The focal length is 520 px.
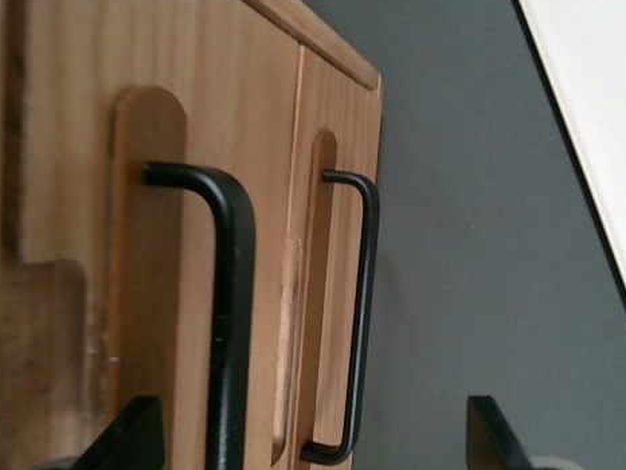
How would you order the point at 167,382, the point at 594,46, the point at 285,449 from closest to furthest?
the point at 167,382
the point at 285,449
the point at 594,46

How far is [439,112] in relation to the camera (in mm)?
388

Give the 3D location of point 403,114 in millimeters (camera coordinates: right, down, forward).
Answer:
(71, -94, 399)

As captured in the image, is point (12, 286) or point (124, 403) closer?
point (12, 286)

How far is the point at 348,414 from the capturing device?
296 millimetres

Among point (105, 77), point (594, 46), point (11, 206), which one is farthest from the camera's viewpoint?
point (594, 46)

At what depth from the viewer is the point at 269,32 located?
228 mm

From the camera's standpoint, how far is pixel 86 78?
13.5 centimetres

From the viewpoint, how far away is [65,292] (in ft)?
0.45

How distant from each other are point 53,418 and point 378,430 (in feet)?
1.10

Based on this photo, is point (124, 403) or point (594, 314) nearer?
point (124, 403)

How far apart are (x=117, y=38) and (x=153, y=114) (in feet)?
0.08

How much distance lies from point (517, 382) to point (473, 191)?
0.15m

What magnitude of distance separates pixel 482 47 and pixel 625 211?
0.15 meters

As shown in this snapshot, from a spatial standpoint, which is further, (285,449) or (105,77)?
(285,449)

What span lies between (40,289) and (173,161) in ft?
0.19

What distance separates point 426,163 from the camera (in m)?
0.40

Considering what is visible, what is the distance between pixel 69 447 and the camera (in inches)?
5.67

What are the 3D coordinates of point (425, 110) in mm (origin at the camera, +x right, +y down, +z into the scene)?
(86, -95, 392)

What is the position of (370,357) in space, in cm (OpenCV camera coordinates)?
(4.7, 10.1, 42.6)

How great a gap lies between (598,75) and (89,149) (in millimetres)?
341

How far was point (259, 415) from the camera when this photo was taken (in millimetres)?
254

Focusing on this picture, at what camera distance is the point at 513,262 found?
0.38 m
